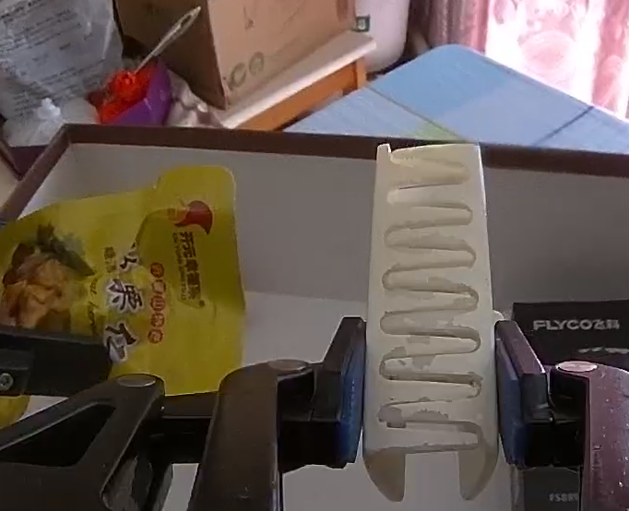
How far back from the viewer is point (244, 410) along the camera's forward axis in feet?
0.287

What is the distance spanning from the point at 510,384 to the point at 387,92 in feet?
1.571

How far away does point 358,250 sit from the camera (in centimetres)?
37.1

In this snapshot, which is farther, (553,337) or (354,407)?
(553,337)

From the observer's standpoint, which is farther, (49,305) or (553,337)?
(553,337)

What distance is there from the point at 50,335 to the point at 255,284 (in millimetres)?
241

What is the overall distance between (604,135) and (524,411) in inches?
18.03

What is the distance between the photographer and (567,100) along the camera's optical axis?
53.2 centimetres

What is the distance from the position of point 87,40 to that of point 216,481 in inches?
43.09

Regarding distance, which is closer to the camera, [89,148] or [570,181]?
[570,181]

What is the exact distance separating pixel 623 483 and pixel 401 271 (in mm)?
75

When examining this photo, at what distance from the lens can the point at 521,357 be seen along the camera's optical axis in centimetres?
10.9

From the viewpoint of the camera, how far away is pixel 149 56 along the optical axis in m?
1.054

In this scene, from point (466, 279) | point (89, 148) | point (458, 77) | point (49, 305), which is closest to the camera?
point (466, 279)

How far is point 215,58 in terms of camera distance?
109.5 centimetres

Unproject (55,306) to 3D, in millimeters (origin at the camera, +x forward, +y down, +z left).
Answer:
(202, 17, 80)

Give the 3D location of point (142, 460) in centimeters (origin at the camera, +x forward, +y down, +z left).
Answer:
(8.4, 2.6, 2.2)

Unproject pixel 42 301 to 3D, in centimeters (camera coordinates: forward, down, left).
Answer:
(20.4, 1.6, 8.5)

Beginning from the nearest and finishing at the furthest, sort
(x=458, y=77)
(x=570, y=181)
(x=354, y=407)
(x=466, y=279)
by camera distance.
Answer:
(x=354, y=407), (x=466, y=279), (x=570, y=181), (x=458, y=77)

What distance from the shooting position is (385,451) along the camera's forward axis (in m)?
0.117

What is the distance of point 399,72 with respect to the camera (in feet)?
1.892

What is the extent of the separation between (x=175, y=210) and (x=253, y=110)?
3.258 feet

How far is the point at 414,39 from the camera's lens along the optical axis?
1.631 meters
